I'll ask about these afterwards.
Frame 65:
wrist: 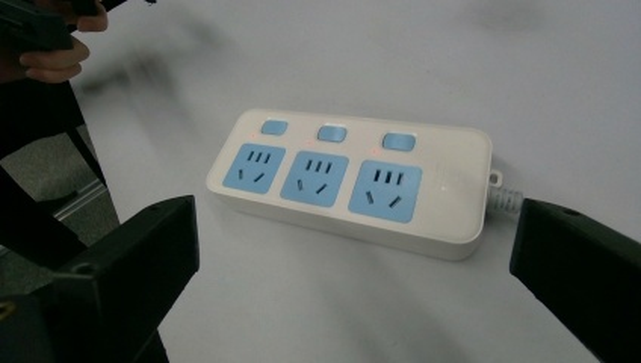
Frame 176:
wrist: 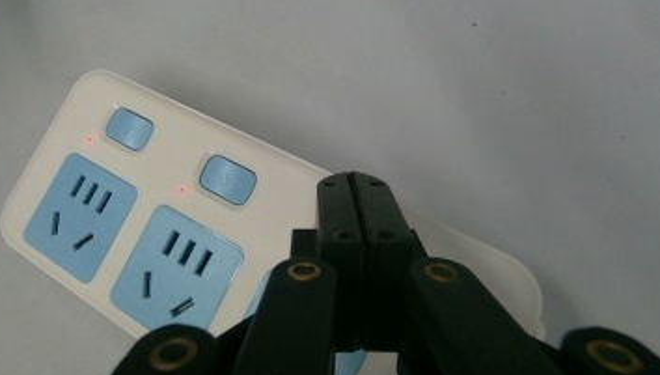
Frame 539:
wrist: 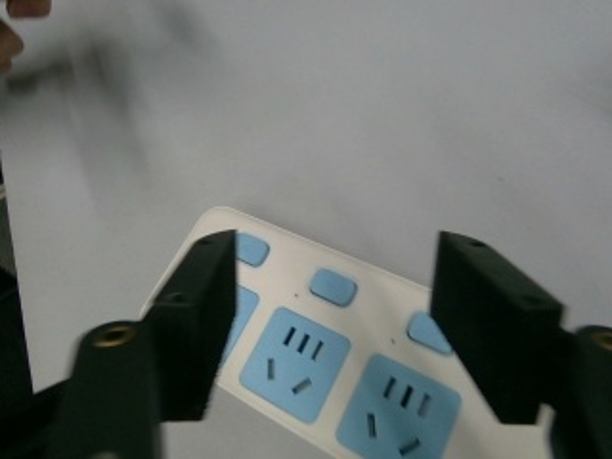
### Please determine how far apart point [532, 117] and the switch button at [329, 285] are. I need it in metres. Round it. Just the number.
0.14

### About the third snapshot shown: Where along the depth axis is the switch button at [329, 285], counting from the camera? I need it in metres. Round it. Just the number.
0.17

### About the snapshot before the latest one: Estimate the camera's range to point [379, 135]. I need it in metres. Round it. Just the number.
0.15

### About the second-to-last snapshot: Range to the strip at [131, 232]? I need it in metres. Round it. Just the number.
0.13

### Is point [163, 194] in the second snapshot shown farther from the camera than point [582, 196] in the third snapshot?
No.

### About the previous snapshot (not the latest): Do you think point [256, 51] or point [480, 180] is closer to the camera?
point [480, 180]

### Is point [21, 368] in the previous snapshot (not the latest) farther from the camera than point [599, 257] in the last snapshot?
No.

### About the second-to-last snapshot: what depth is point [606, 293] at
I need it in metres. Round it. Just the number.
0.13

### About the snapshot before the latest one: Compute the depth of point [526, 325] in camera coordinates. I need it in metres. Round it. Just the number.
0.10

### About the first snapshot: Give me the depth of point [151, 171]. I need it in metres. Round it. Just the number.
0.27

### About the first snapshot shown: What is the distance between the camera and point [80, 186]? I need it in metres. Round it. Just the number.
1.27

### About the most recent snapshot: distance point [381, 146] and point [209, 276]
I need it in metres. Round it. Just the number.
0.17

